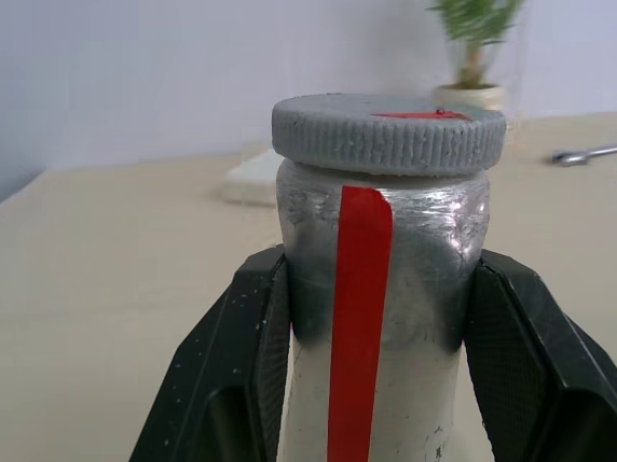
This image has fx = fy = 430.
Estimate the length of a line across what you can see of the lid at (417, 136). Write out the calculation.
Physical size ≈ 4.1 cm
Opposite edges: (272, 130), (503, 141)
Apparent size = √((503 - 272)² + (141 - 130)²) = 231 px
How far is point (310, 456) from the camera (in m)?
0.093
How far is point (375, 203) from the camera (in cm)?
7.0
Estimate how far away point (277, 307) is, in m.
0.075
